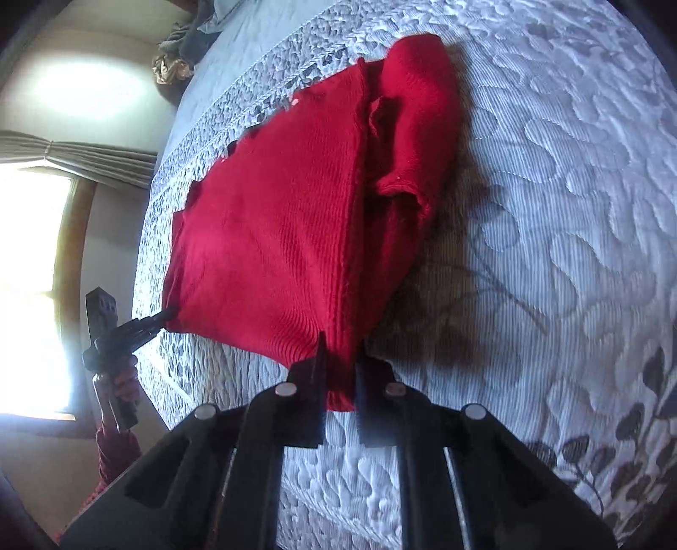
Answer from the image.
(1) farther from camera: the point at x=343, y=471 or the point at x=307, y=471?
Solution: point at x=307, y=471
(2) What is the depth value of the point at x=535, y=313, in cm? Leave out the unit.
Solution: 9.2
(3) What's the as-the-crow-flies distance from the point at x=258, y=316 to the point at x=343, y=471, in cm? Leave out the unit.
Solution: 13.8
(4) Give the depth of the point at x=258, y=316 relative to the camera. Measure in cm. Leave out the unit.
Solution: 20.2
